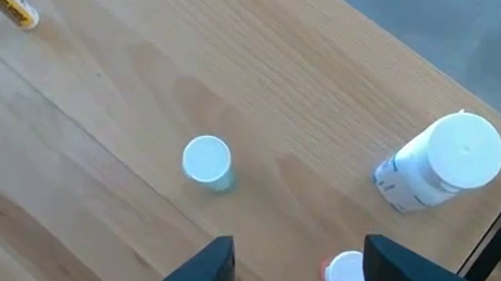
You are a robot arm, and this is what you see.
If you convert top-origin pixel y to y-up coordinates using y' = height - y, which has the smaller y', the teal bottle at (x=209, y=162) or the small red-tinted bottle at (x=345, y=277)? the small red-tinted bottle
When the wrist drifts left in the image from above the small red-tinted bottle at (x=345, y=277), is it going away from or toward the teal bottle at (x=209, y=162)? toward
Scanning the image from right to left, is the teal bottle at (x=209, y=162) passed before the small red-tinted bottle at (x=345, y=277)? no
Pushing a blind up over this picture from the bottom, which disappears first: the teal bottle at (x=209, y=162) or the small red-tinted bottle at (x=345, y=277)? the small red-tinted bottle
